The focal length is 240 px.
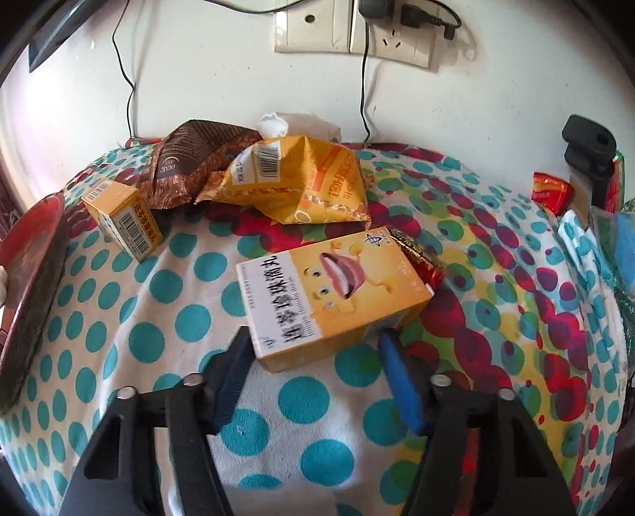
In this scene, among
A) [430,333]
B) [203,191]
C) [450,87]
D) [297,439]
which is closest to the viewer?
[297,439]

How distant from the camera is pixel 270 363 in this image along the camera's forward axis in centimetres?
10.3

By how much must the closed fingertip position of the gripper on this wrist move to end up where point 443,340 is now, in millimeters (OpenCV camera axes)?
(77, 8, 2)

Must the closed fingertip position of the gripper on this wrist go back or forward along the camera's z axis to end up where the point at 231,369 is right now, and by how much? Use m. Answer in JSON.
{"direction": "back", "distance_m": 0.050}

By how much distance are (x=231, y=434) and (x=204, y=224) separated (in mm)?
159

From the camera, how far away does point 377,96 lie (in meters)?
0.252

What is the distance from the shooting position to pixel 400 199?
0.212 m

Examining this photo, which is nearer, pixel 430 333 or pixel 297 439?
pixel 297 439

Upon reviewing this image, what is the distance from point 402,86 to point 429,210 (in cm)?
18.5

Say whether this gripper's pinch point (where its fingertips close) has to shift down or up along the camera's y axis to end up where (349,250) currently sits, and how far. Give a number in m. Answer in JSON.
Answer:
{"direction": "up", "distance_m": 0.046}

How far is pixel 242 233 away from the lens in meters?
0.182

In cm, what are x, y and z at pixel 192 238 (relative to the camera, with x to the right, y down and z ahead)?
(-10.0, -2.4, 17.8)

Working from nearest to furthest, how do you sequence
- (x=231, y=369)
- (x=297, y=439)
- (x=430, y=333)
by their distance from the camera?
(x=231, y=369)
(x=297, y=439)
(x=430, y=333)

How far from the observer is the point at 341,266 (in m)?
0.120

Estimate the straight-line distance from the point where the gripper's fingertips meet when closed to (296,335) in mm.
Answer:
32

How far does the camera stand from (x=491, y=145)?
281mm

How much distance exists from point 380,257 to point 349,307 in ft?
0.109

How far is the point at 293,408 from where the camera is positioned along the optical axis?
10.9 cm

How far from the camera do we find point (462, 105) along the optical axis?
24.4 centimetres

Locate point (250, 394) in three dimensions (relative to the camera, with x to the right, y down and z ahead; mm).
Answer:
(-35, 66, 113)

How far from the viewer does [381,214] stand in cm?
19.7

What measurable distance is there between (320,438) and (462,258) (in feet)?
0.533

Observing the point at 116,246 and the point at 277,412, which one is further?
the point at 116,246

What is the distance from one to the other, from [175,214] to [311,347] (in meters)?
0.180

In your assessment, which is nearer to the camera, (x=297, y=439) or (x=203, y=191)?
(x=297, y=439)

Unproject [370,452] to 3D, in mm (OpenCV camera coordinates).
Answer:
(27, 91, 94)

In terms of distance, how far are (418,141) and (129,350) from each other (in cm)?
40.5
